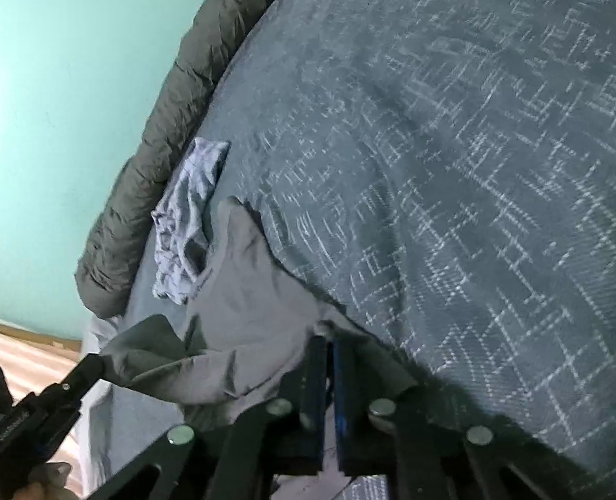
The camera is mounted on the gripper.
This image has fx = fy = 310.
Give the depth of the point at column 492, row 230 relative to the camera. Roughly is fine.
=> 0.09 meters
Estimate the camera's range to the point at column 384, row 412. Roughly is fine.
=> 0.07 meters
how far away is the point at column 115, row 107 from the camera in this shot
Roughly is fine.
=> 0.88 meters
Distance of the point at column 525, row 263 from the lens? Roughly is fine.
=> 0.07 meters
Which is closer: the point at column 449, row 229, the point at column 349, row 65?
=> The point at column 449, row 229
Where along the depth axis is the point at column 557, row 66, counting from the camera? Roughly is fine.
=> 0.07 meters
